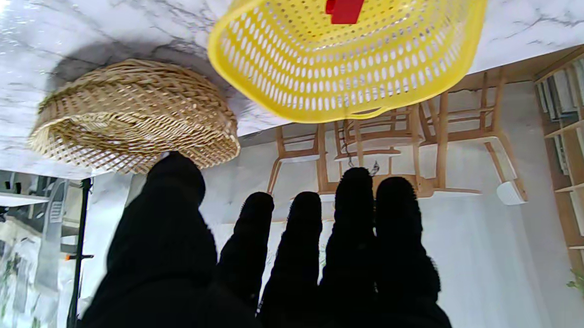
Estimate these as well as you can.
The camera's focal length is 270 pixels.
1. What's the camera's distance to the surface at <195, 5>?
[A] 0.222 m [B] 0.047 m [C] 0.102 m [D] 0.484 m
[A]
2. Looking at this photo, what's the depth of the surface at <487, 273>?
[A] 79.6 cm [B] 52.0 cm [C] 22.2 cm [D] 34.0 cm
[B]
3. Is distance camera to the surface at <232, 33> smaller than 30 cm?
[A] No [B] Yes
[B]
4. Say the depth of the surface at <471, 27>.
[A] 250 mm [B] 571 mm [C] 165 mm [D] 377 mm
[C]
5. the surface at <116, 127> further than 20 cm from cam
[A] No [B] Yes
[B]
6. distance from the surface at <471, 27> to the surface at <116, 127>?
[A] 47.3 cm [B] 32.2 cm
[A]
